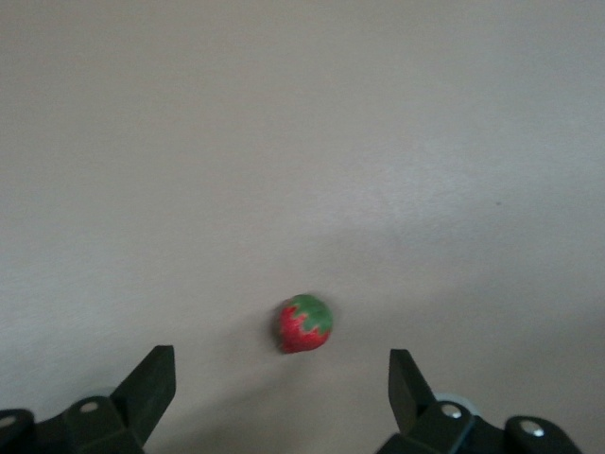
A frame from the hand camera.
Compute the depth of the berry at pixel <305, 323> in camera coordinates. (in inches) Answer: 8.0in
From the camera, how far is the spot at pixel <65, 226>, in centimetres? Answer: 21.5cm
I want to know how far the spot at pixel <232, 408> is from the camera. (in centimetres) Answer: 21.4cm
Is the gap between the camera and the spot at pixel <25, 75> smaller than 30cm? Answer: Yep
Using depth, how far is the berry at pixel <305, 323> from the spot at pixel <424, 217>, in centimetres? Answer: 11.3cm
